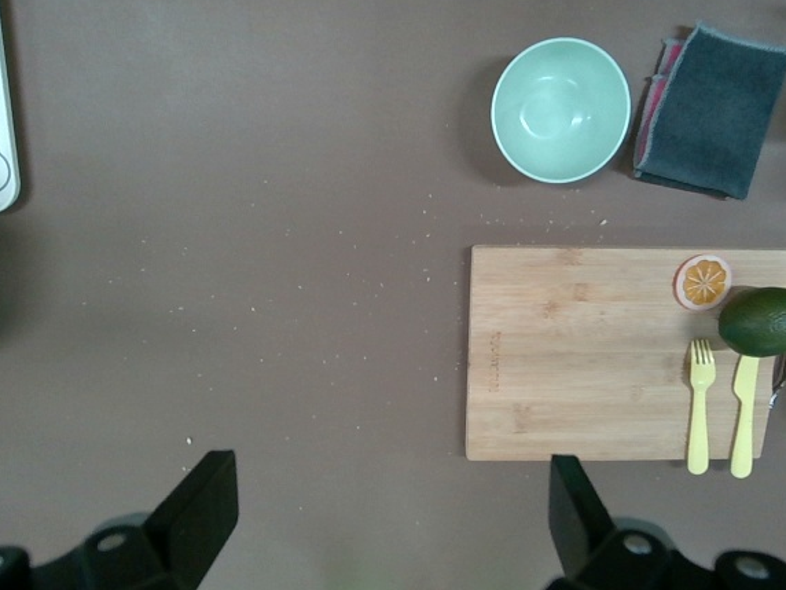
What 3D move in camera directions (left/right, up/down, forward/back) takes the cutting board at (581, 332) to the position of the blue bowl at (559, 102)? Give it in meters. left: 0.036; up: 0.217; back: 0.057
Based on the photo, is the blue bowl at (559, 102) too wide to grip with fingers that open to 0.057 metres? (Y/N) Y
